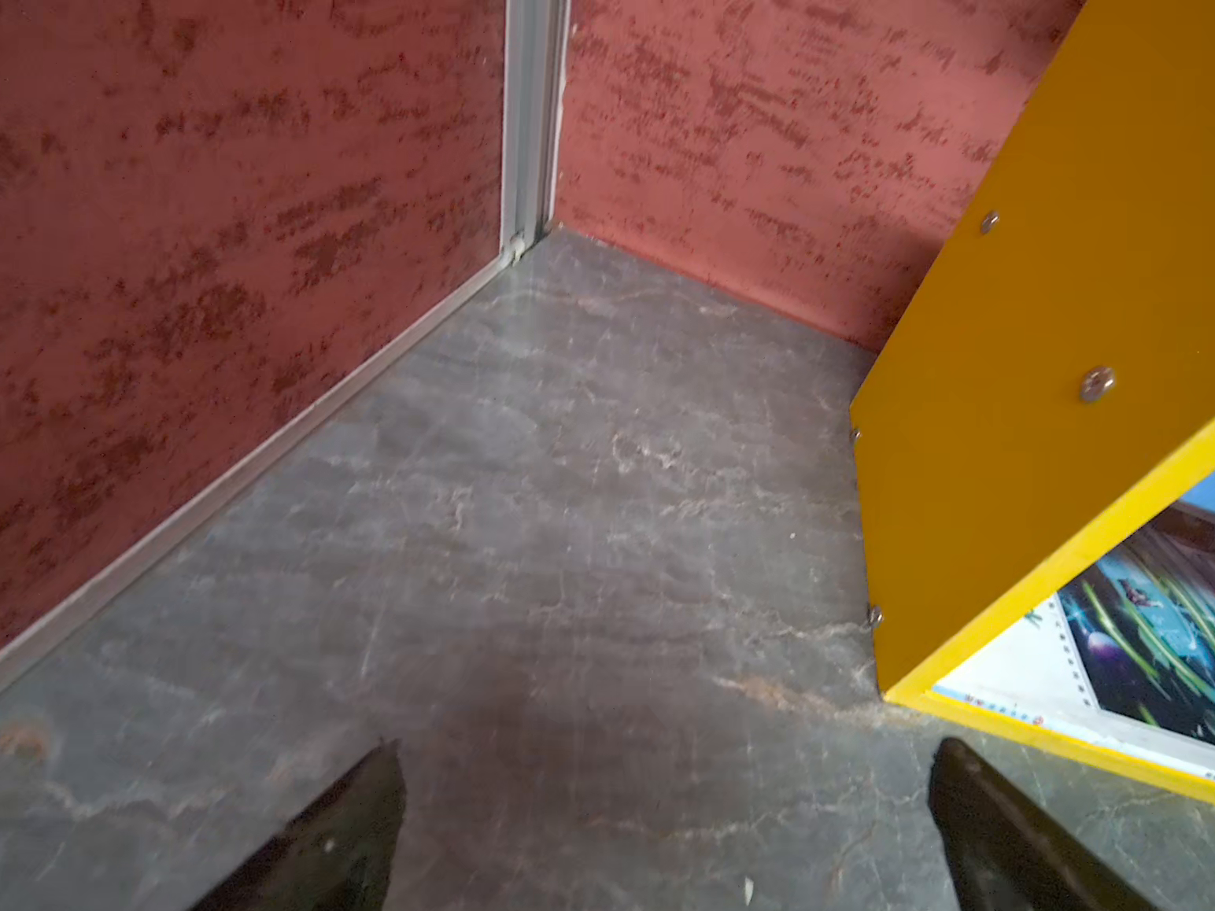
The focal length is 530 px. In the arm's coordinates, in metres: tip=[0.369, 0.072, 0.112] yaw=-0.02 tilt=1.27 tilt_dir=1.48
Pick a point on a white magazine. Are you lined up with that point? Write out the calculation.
White magazine: at (1192, 669)
Spot straight below the gripper: (580, 894)
Offset right in the picture ≈ 0.290 m
Offset up in the picture ≈ 0.090 m
Picture right, in the arm's axes = (cos(yaw), sin(yaw)) = (cos(-0.02), sin(-0.02)) = (1.000, -0.020)
Picture up, in the arm's axes = (-sin(yaw), cos(yaw)) = (0.020, 1.000)
Move = offset right × picture right + offset up × picture up = 0.290 × (1.000, -0.020) + 0.090 × (0.020, 1.000) = (0.292, 0.084) m
Goal = tip + move = (0.369, 0.072) + (0.292, 0.084) = (0.661, 0.156) m
Length of the move = √(0.292² + 0.084²) = 0.304 m
Lined up (within 0.02 m)? 0.304 ≥ 0.02, so no
